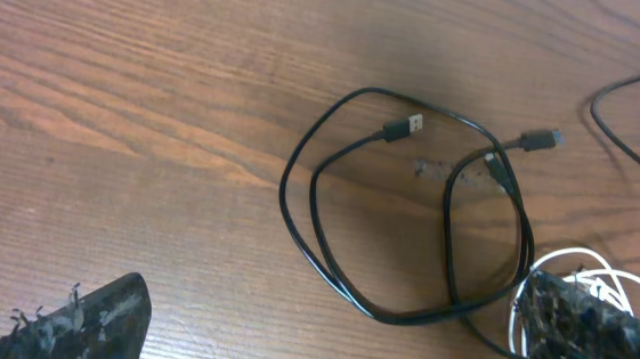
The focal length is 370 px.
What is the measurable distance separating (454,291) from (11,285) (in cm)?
30.2

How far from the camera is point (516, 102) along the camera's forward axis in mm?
329

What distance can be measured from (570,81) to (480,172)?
0.14m

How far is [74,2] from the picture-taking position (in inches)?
11.61

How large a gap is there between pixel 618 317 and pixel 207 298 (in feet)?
0.78

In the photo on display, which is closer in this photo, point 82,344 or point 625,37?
point 82,344

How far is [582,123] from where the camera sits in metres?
0.33

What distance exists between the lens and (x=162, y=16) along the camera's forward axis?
302 millimetres

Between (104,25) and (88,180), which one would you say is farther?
(104,25)

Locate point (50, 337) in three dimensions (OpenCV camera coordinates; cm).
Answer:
(-4.7, 2.8, 6.5)

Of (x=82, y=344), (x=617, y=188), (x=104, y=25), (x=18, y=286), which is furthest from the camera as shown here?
(x=617, y=188)

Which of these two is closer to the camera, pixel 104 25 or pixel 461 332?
pixel 461 332

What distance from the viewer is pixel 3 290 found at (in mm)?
239

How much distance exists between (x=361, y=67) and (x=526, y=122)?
6.14 inches

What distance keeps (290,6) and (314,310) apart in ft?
0.82

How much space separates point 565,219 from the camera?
12.05 inches

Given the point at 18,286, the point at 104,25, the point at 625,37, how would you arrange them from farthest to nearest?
the point at 625,37 → the point at 104,25 → the point at 18,286

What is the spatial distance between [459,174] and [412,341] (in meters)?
0.14

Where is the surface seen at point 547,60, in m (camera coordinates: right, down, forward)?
(0.217, -0.113, 0.346)

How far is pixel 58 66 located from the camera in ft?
0.92

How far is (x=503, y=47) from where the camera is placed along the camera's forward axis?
34.2cm

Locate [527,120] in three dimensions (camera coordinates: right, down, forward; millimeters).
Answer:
(186, -53, 326)

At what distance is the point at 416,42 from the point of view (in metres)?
0.33
